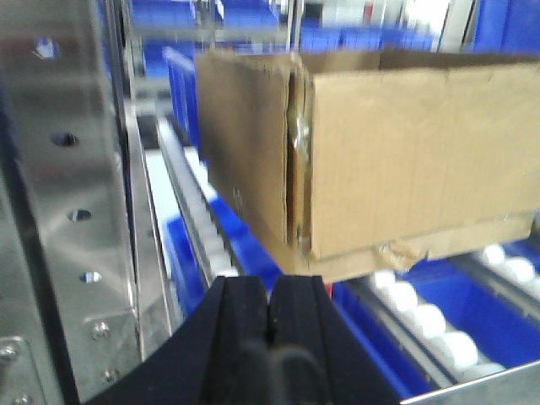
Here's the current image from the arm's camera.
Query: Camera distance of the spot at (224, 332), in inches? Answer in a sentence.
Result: From the lens, the spot at (224, 332) is about 3.4 in away.
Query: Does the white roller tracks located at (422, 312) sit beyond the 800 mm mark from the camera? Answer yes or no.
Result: no
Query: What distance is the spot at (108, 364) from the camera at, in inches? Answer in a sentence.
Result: The z-distance from the camera to the spot at (108, 364) is 12.1 in.
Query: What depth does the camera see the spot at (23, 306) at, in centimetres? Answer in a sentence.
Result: From where the picture was taken, the spot at (23, 306) is about 25.3 cm away.
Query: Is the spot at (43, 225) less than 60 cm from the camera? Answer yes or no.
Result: yes
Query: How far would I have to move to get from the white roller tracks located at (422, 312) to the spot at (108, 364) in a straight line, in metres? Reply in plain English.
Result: Straight-line distance, the white roller tracks located at (422, 312) to the spot at (108, 364): 0.268 m.
